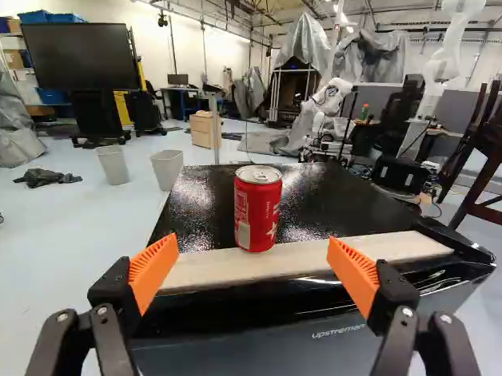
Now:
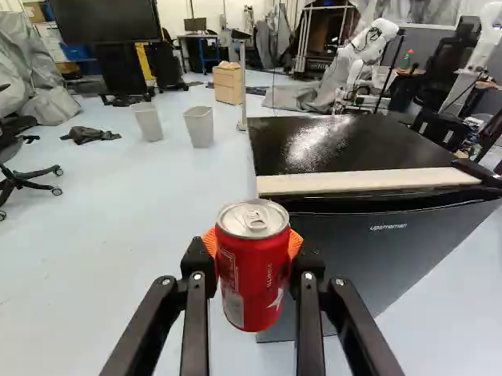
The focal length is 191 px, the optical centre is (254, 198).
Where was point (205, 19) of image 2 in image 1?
[186, 75]
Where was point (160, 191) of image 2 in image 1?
[110, 242]
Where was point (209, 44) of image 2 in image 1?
[191, 96]
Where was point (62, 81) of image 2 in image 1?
[30, 123]
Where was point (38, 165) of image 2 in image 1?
out of view
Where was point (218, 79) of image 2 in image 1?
[195, 125]
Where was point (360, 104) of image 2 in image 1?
[325, 149]
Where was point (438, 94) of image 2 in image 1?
[394, 141]
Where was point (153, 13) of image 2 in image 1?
[133, 68]
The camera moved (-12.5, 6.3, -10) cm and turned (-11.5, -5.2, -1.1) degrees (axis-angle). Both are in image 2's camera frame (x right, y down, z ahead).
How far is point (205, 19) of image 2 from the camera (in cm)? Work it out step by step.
Same point in image 1: (186, 75)
Lens distortion: small
With the camera's turn undone = (186, 75) rotated by (11.5, 5.2, 1.1) degrees = (198, 16)
Disparity in x = 198 - 205 = -7 px, too small to triangulate
Depth: about 504.0 cm
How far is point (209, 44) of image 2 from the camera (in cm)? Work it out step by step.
Same point in image 1: (191, 96)
Lens distortion: small
With the camera's turn undone = (191, 96) rotated by (11.5, 5.2, 1.1) degrees = (205, 43)
Disparity in x = 205 - 209 = -4 px, too small to triangulate
Depth: about 563.8 cm
